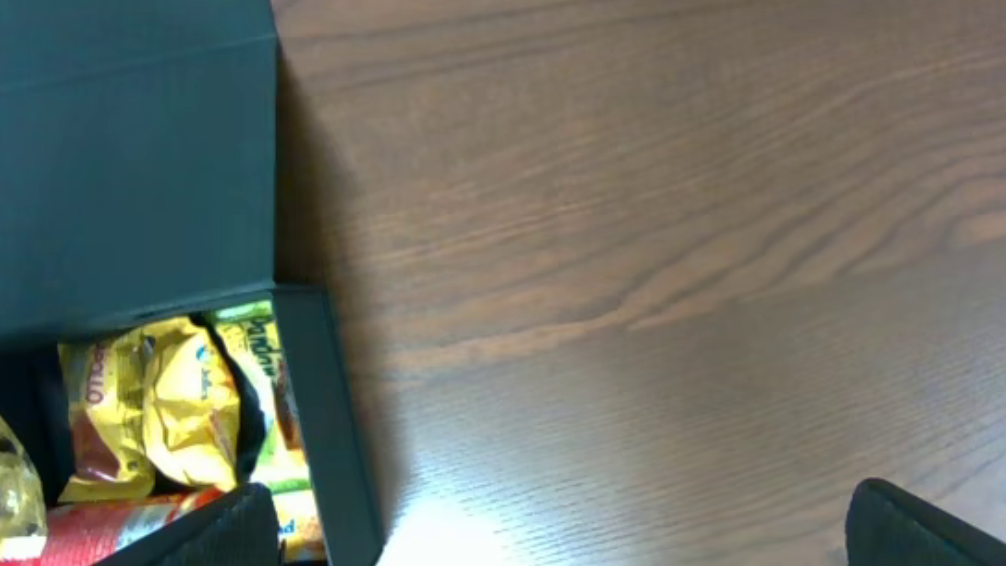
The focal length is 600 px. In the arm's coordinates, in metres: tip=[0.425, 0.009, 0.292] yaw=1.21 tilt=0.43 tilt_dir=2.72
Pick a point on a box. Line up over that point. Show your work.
Box: pixel (121, 67)
Spot straight below the gripper: (542, 362)
Offset right in the picture: about -0.271 m
Offset up in the picture: about 0.189 m
Picture right, in the arm's axes = (cos(yaw), sin(yaw)) = (cos(1.21), sin(1.21)) = (0.353, 0.936)
Picture up, in the arm's axes = (-sin(yaw), cos(yaw)) = (-0.936, 0.353)
Move = offset right * picture right + offset up * picture up = -0.271 * (0.353, 0.936) + 0.189 * (-0.936, 0.353) = (-0.273, -0.187) m
Target = tip + move = (0.425, 0.009) + (-0.273, -0.187) = (0.152, -0.178) m
Length of the move = sqrt((-0.273)^2 + (-0.187)^2) = 0.331 m
Lined up to begin with (within 0.02 m)? 0.331 >= 0.02, so no
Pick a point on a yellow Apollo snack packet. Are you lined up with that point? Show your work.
Yellow Apollo snack packet: pixel (191, 400)
Spot straight below the gripper: (542, 362)
Offset right in the picture: about -0.208 m
Offset up in the picture: about -0.020 m
Picture right, in the arm's axes = (cos(yaw), sin(yaw)) = (cos(1.21), sin(1.21)) = (0.353, 0.936)
Picture up, in the arm's axes = (-sin(yaw), cos(yaw)) = (-0.936, 0.353)
Move = offset right * picture right + offset up * picture up = -0.208 * (0.353, 0.936) + (-0.020) * (-0.936, 0.353) = (-0.055, -0.202) m
Target = tip + move = (0.425, 0.009) + (-0.055, -0.202) = (0.370, -0.193) m
Length of the move = sqrt((-0.055)^2 + (-0.202)^2) = 0.209 m
Lined up (within 0.02 m)? 0.209 >= 0.02, so no
